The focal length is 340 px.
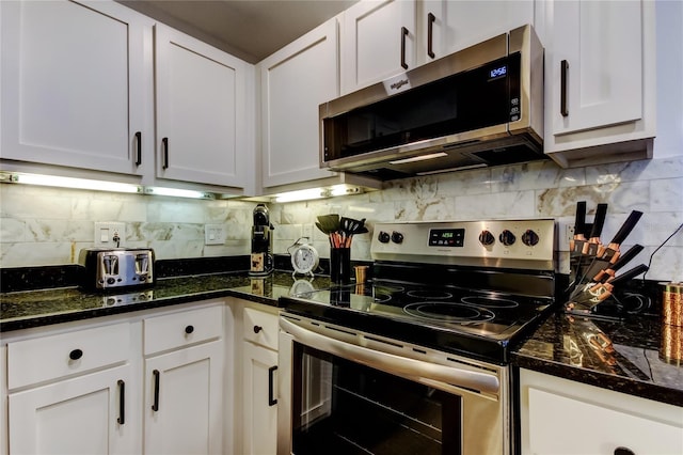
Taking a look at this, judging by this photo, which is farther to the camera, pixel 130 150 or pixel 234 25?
pixel 234 25

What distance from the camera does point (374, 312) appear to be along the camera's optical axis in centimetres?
102

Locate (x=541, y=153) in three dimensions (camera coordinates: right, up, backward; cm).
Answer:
(69, 26, -118)

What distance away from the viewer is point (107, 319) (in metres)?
1.22

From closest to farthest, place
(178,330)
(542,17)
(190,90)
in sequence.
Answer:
1. (542,17)
2. (178,330)
3. (190,90)

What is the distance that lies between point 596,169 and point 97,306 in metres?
1.81

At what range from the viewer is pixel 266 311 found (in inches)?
56.1

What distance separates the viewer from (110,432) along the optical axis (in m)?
1.22

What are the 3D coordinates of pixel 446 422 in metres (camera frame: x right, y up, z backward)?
(0.26, -0.47, -0.83)

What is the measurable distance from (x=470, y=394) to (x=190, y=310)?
1143 mm

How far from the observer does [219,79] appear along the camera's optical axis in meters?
1.87

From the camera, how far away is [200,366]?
57.6 inches

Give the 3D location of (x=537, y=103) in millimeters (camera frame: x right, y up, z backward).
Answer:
(583, 370, -1014)

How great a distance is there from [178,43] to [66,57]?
0.49 m

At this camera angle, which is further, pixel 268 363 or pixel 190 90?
pixel 190 90

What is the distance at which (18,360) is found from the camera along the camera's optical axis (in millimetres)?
1040

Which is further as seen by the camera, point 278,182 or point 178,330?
point 278,182

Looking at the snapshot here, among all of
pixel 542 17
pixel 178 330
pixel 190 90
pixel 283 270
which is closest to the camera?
pixel 542 17

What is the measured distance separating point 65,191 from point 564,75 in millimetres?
2053

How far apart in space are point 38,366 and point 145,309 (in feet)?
1.09

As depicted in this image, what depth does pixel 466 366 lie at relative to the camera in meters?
0.79

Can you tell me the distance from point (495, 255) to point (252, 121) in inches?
59.7

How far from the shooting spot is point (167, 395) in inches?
53.9
